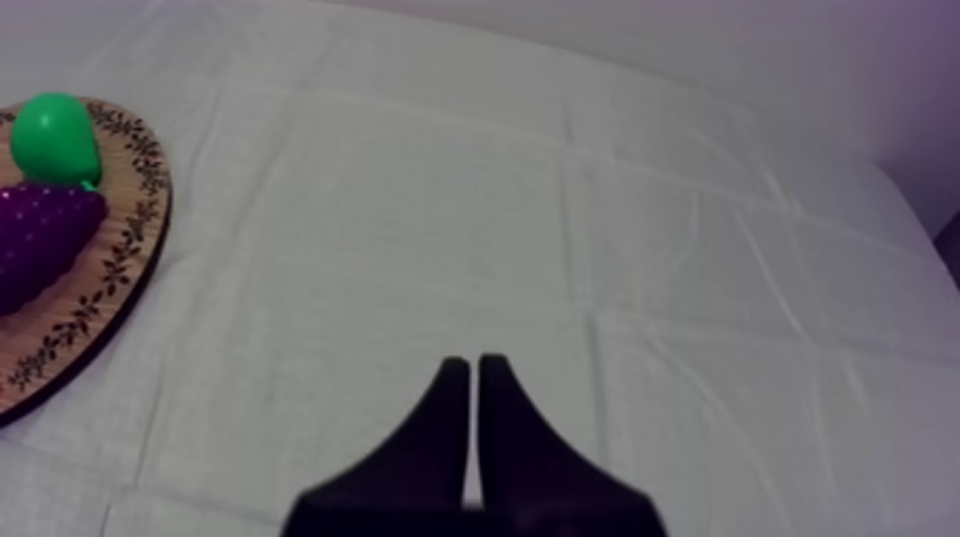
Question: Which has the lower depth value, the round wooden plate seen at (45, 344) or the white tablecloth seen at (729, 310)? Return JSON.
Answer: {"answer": "round wooden plate"}

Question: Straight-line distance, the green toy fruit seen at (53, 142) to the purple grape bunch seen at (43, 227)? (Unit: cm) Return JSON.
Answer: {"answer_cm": 8.0}

